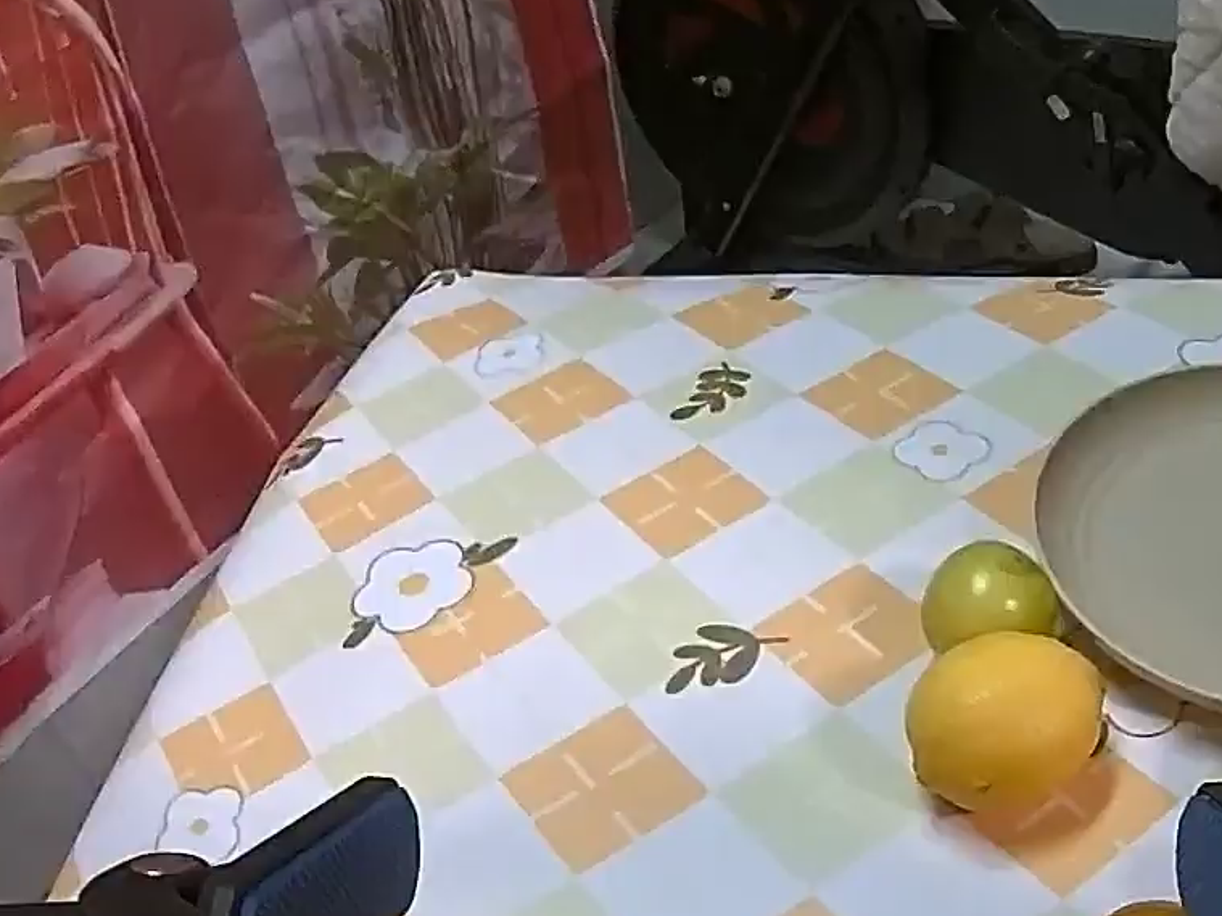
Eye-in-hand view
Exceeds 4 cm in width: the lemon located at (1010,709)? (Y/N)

Y.

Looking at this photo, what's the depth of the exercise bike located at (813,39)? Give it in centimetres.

Roughly 132.2 cm from the viewpoint.

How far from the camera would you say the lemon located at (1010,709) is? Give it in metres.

0.364 m, roughly.

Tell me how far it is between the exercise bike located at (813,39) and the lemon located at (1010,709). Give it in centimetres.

It's about 113.5 cm.

